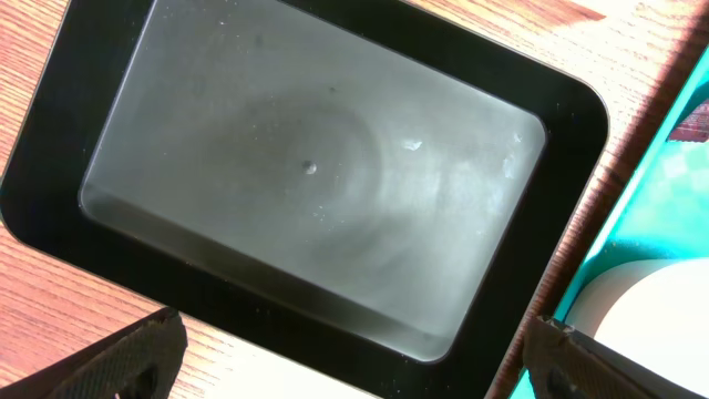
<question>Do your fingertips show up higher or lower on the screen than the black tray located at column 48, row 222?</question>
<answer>The fingertips are lower in the picture.</answer>
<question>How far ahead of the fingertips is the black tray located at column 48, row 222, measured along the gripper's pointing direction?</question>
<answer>The black tray located at column 48, row 222 is 10.4 cm ahead.</answer>
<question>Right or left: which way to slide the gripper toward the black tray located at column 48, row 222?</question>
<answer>Hmm, left.</answer>
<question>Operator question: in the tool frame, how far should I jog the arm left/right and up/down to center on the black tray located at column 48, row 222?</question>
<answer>It's 17.3 cm to the left and 2.7 cm down.</answer>
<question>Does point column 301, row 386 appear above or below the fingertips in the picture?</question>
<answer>In the picture, point column 301, row 386 is below the fingertips.</answer>
